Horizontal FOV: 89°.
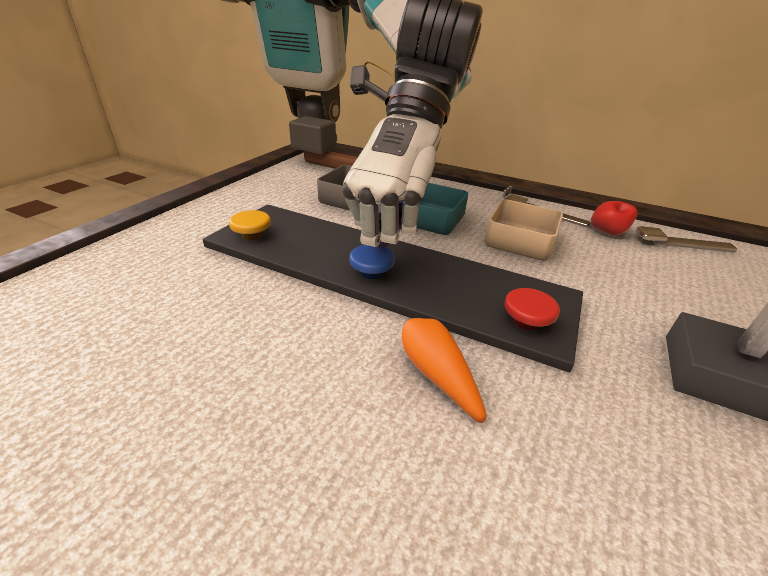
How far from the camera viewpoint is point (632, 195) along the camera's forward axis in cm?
158.5

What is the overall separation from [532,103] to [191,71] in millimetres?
1896

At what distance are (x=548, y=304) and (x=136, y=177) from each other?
294.7 cm

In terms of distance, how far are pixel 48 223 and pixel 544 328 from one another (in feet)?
8.402

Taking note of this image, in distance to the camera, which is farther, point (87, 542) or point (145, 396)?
point (145, 396)

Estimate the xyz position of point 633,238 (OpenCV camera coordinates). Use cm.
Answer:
(37.9, -7.5, 59.5)

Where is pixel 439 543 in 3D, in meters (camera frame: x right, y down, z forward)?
(0.035, 0.160, 0.245)

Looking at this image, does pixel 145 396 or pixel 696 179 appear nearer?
pixel 145 396

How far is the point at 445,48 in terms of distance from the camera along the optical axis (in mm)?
368

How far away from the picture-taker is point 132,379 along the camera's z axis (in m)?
0.337

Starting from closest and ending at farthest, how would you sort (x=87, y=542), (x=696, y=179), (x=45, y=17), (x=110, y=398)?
(x=87, y=542), (x=110, y=398), (x=696, y=179), (x=45, y=17)

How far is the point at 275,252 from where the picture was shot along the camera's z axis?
0.492m

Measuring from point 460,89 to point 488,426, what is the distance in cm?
48.4

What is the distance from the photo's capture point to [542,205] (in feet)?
2.237

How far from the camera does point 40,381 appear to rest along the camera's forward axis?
13.05 inches

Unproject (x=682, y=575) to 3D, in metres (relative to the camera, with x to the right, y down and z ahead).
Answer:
(0.180, 0.174, 0.237)

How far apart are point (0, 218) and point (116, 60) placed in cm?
118.4

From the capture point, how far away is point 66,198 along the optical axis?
2302 millimetres

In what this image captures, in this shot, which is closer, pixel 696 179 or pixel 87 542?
pixel 87 542

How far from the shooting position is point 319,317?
16.31 inches

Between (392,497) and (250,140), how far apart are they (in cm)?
241.9

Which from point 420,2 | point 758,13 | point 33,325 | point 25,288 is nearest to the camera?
point 420,2

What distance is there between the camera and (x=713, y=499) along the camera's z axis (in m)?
0.275
